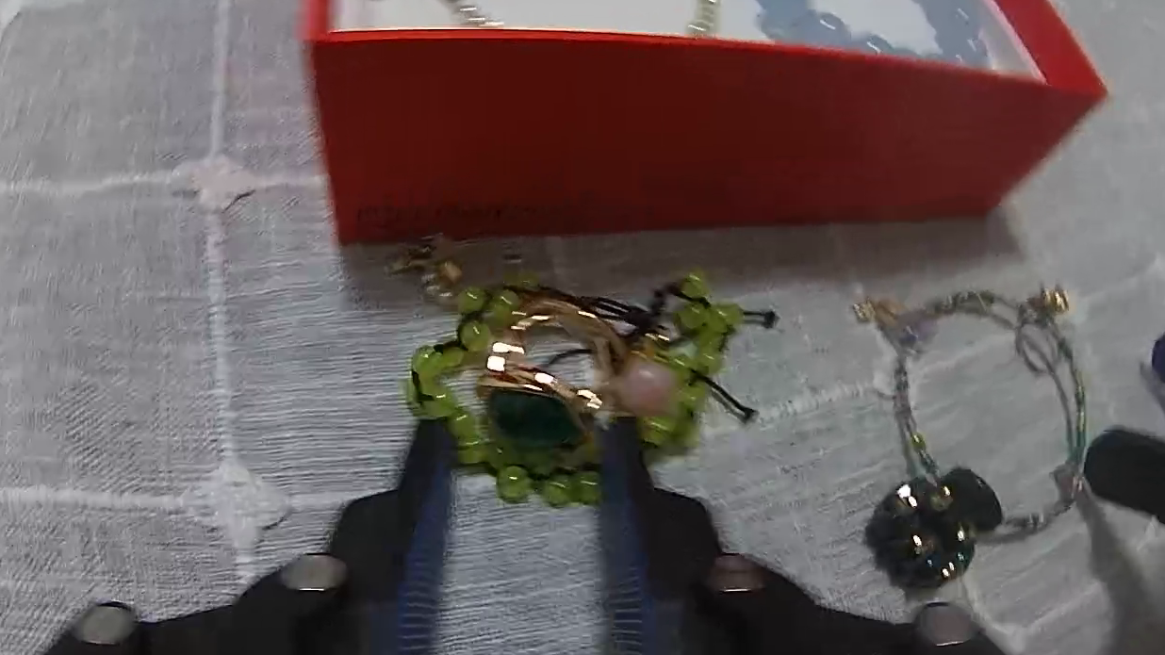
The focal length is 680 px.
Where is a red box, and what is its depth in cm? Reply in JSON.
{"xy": [463, 134], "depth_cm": 10.9}
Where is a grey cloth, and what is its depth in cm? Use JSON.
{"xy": [86, 351], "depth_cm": 10.8}
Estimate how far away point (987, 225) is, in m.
0.16
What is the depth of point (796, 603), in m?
0.07
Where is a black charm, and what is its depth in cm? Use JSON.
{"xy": [923, 530], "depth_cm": 11.3}
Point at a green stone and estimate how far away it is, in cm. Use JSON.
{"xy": [531, 418], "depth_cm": 11.7}
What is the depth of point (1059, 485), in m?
0.12
